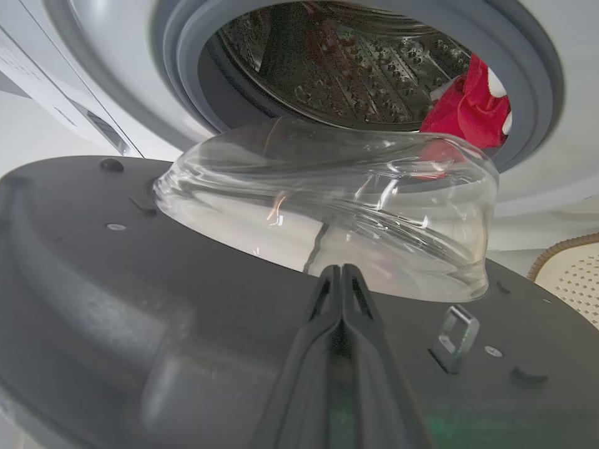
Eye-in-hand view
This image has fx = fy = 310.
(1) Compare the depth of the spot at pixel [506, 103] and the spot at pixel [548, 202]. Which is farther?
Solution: the spot at pixel [548, 202]
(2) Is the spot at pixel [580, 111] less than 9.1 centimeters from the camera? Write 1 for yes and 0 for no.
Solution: 0
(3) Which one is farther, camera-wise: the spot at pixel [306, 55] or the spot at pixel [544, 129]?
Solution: the spot at pixel [306, 55]
